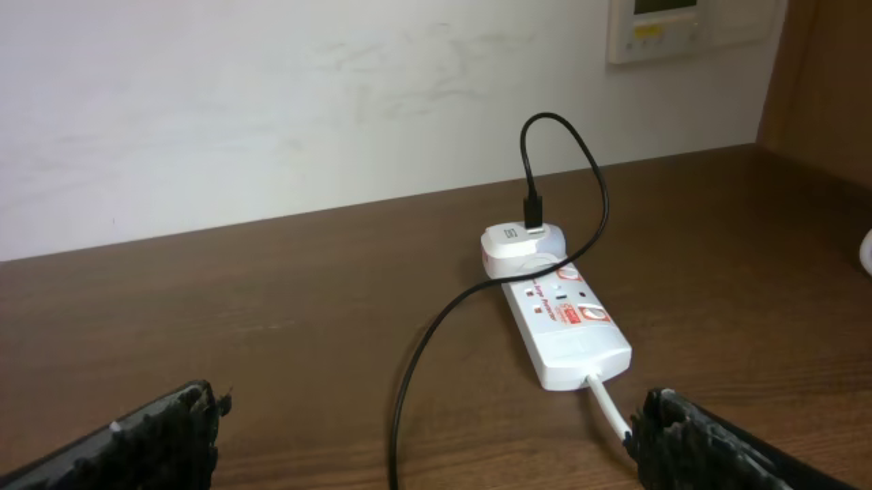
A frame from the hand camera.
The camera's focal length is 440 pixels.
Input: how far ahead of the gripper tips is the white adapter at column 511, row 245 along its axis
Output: 26.4 centimetres
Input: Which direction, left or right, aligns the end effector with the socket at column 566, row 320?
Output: right
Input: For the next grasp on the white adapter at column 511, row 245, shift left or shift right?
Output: right
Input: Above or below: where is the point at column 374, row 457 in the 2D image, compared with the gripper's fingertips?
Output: below
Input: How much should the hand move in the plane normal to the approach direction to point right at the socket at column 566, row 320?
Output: right by 9.8 centimetres, down by 11.5 centimetres
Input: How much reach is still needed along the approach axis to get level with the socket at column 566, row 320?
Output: 20.2 centimetres
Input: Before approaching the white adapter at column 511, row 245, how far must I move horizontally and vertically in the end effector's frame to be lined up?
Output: right by 6.5 centimetres, down by 8.3 centimetres
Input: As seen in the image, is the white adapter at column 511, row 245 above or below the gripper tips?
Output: above
